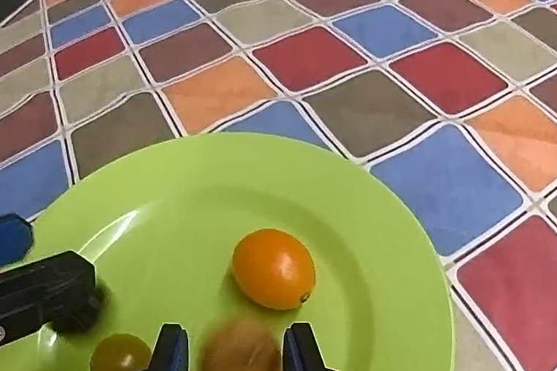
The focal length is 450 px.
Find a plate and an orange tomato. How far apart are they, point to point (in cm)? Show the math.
Plate: pixel (161, 217), depth ≈ 23.7 cm
Orange tomato: pixel (274, 274), depth ≈ 18.1 cm
Gap in the image plane ≈ 5.9 cm
Depth gap = 23.7 − 18.1 = 5.6 cm
Total distance = √(gap in the image plane² + depth gap²) = √(5.9² + 5.6²) = 8.1 cm
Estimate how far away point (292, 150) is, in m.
0.233
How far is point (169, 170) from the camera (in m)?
0.244
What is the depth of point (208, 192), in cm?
23.7
